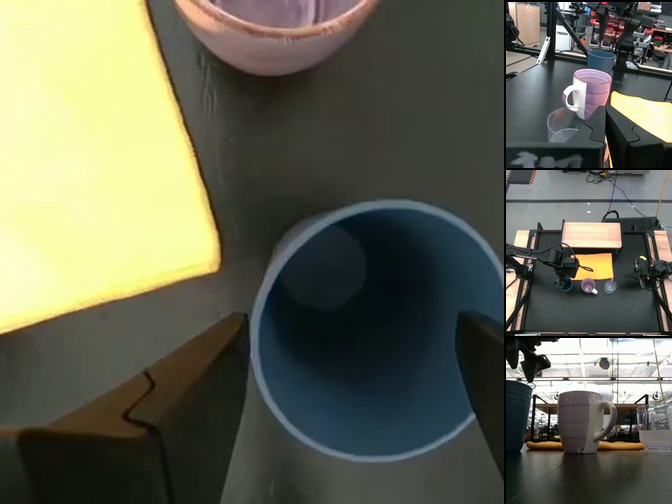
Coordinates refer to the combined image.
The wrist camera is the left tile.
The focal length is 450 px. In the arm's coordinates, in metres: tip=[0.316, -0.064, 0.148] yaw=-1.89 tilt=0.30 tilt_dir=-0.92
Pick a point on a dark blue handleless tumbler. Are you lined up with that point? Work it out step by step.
Dark blue handleless tumbler: at (381, 329)
Where the gripper would land: (288, 263)
Error right in the image: about 0.040 m
Error up in the image: about -0.029 m
Image right, in the arm's axes = (cos(yaw), sin(yaw)) = (cos(-1.89), sin(-1.89)) = (-0.314, -0.949)
Image up, in the arm's axes = (-sin(yaw), cos(yaw)) = (0.949, -0.314)
Move = error right * image right + error up * image up = 0.040 * (-0.314, -0.949) + (-0.029) * (0.949, -0.314) = (-0.040, -0.029) m
Goal = tip + move = (0.316, -0.064) + (-0.040, -0.029) = (0.276, -0.093) m
Distance to move = sqrt((-0.040)^2 + (-0.029)^2) = 0.049 m
Lined up (within 0.02 m)? 0.049 >= 0.02, so no
